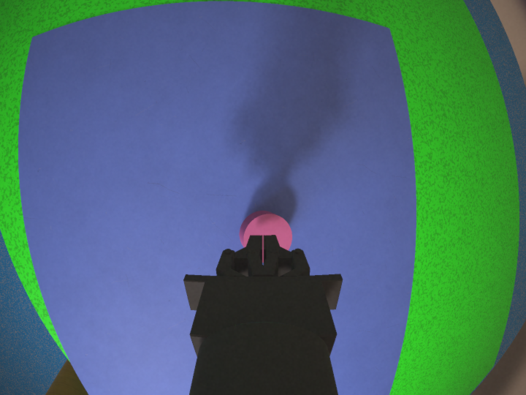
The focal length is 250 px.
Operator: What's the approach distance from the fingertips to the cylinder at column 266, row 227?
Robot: 25mm
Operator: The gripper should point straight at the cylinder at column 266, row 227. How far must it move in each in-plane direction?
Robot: right 3mm and up 3mm
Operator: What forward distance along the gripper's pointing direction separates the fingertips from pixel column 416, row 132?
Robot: 124mm
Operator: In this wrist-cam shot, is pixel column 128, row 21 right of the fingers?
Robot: no
